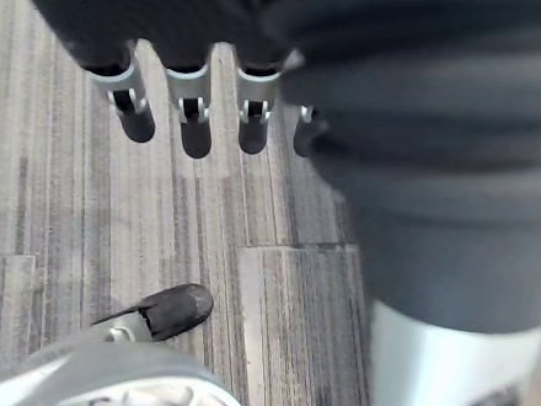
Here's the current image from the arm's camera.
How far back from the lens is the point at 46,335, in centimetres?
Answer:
48.0 centimetres.
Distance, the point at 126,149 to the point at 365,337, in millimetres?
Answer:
489 millimetres.
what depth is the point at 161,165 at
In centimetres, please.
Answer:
58.3 centimetres.
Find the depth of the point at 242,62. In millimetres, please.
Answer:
126 millimetres.
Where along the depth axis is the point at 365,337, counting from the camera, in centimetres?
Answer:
62.3 centimetres.
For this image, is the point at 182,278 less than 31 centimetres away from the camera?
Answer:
No.
